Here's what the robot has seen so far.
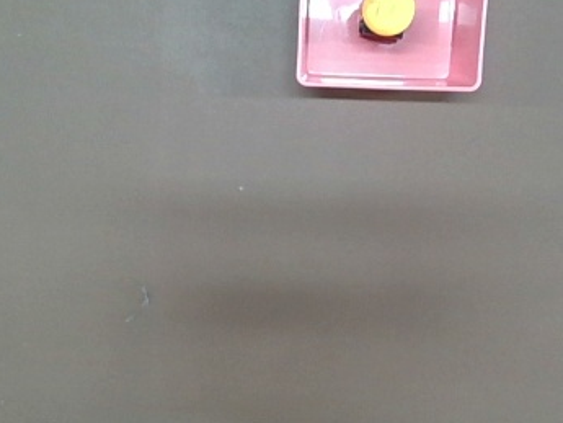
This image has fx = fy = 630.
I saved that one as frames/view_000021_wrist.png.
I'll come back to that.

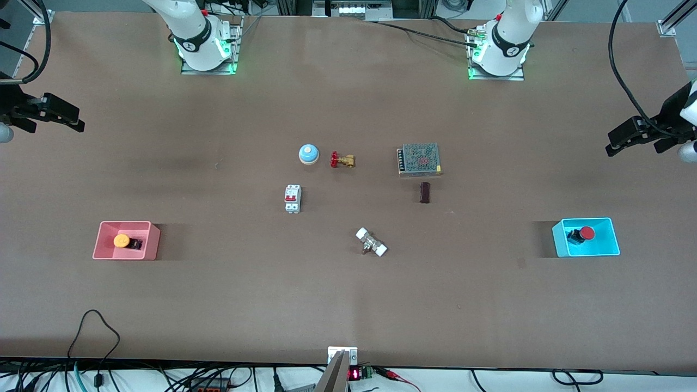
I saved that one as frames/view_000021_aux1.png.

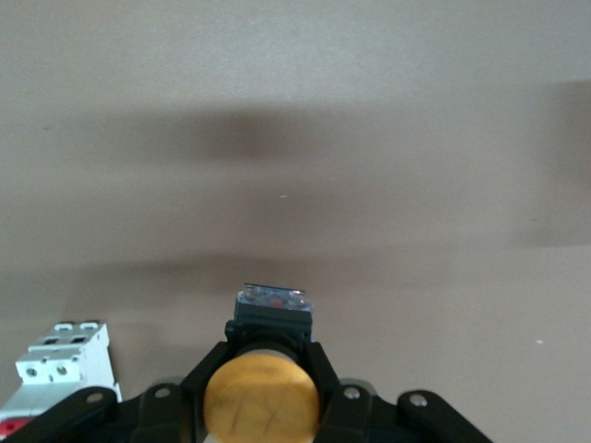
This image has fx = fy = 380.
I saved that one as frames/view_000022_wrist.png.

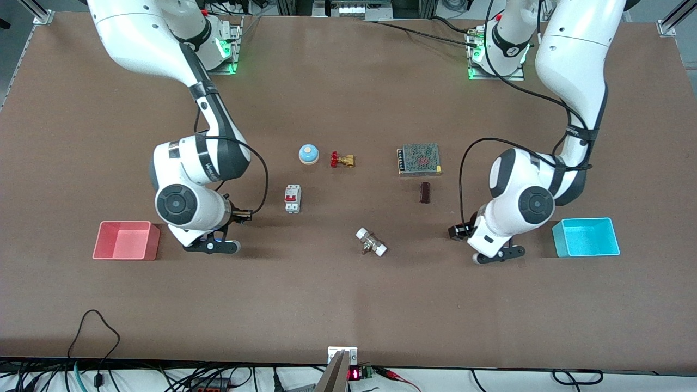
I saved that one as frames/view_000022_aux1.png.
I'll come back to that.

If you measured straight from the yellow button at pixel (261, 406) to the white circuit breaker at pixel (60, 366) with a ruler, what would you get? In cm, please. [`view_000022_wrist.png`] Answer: About 16.2 cm, straight-line.
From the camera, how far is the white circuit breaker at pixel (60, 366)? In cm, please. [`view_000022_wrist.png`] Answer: That's 21.7 cm.
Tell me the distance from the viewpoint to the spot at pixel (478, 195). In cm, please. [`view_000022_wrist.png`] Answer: 25.2 cm from the camera.
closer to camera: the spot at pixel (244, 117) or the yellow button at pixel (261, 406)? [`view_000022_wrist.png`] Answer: Pretty sure it's the yellow button at pixel (261, 406).
